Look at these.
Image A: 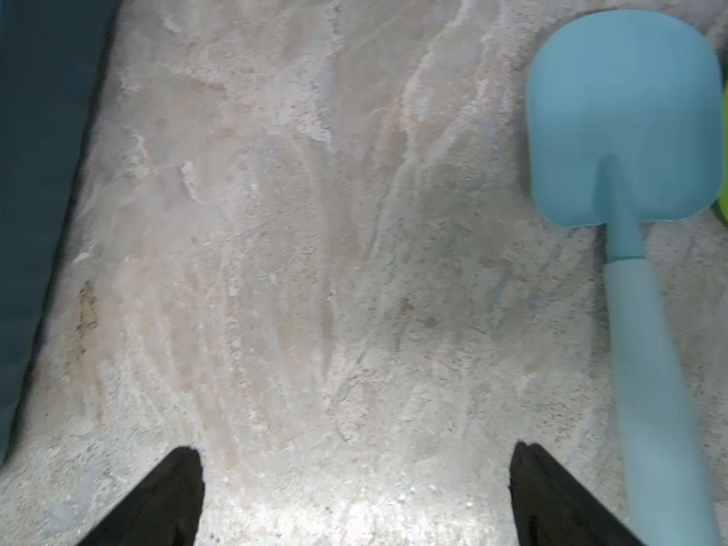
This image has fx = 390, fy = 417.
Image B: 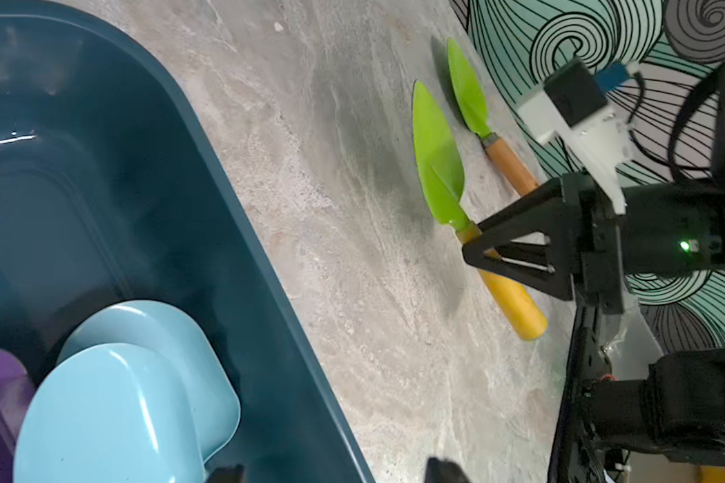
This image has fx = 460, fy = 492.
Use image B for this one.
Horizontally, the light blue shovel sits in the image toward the left.
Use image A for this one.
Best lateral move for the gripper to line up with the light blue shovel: right.
